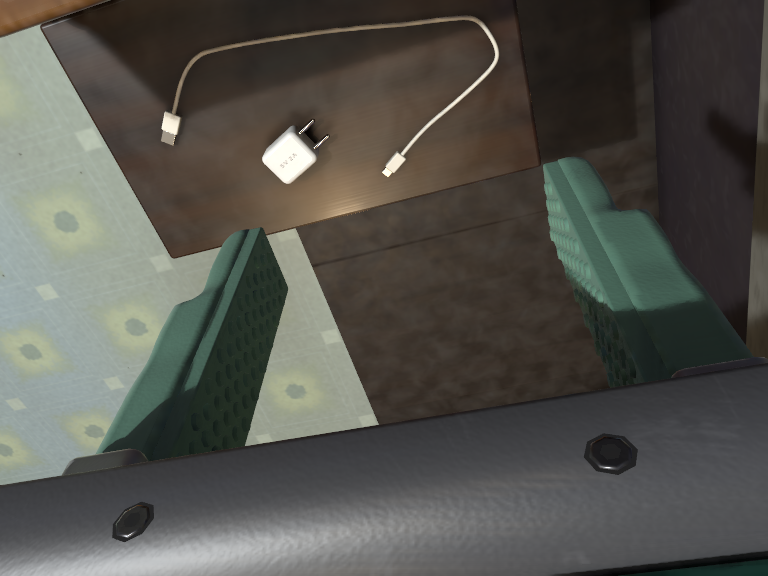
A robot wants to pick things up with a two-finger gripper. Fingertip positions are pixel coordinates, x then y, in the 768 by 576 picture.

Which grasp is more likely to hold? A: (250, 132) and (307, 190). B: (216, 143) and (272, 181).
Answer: A

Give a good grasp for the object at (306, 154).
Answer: [[276, 121], [321, 167]]

